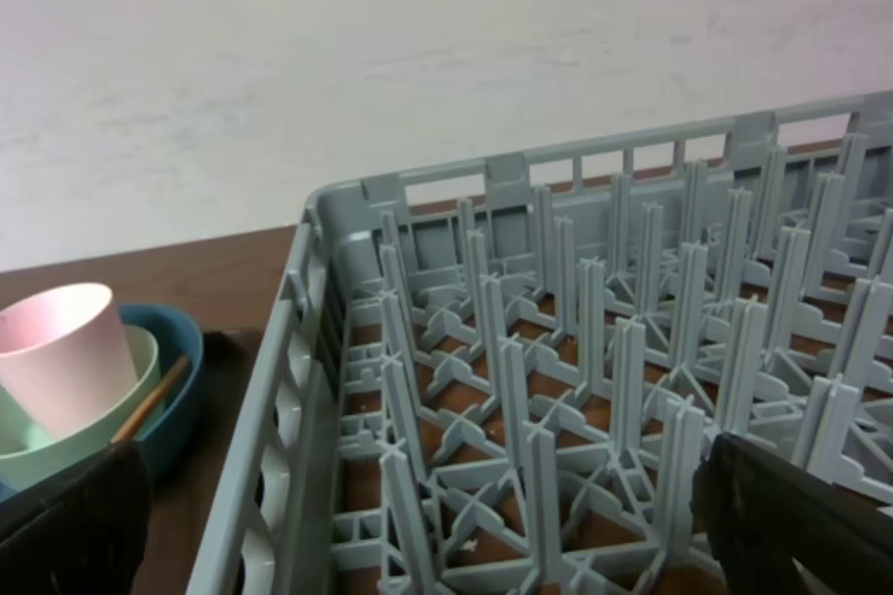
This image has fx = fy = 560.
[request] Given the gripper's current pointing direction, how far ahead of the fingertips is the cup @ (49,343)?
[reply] around 0.188 m
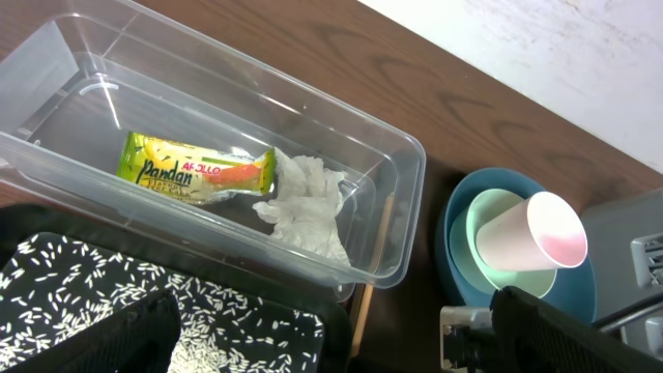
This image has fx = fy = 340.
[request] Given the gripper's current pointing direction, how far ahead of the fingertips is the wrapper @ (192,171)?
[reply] around 0.207 m
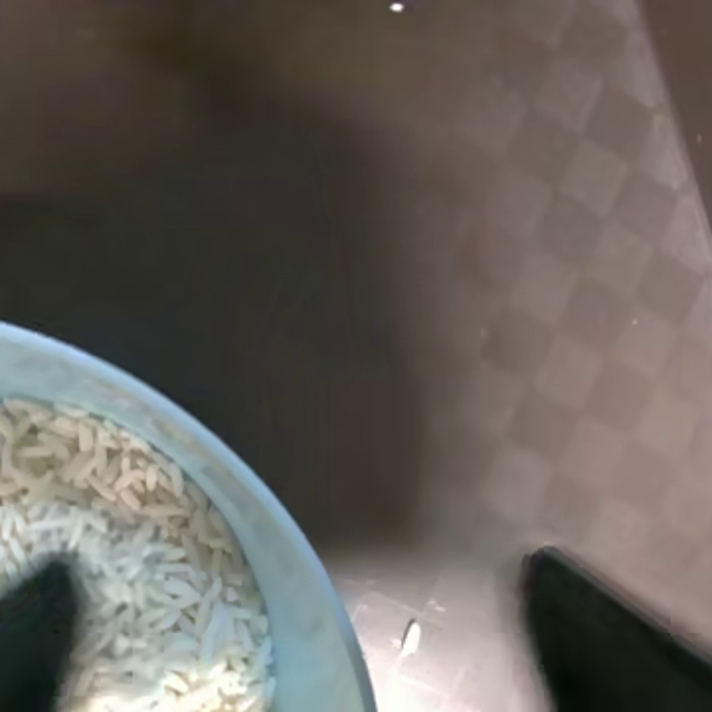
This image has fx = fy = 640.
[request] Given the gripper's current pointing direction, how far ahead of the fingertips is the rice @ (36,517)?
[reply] around 0.013 m
